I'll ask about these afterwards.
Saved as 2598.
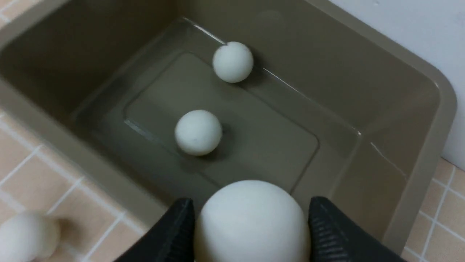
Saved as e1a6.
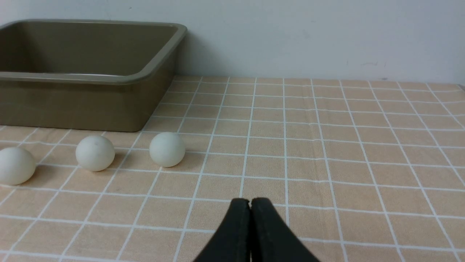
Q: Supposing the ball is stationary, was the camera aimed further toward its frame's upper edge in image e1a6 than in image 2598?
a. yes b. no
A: a.
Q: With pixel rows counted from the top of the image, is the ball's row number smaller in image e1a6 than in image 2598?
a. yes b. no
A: b.
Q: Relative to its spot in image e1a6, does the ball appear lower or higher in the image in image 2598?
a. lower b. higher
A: b.
